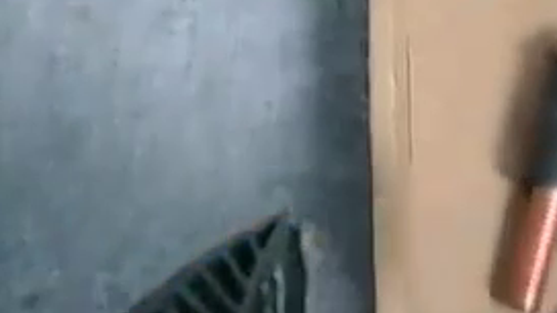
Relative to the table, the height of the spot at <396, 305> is 4 centimetres.
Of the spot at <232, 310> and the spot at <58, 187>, the spot at <58, 187> is lower.
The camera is 23 centimetres above the table.
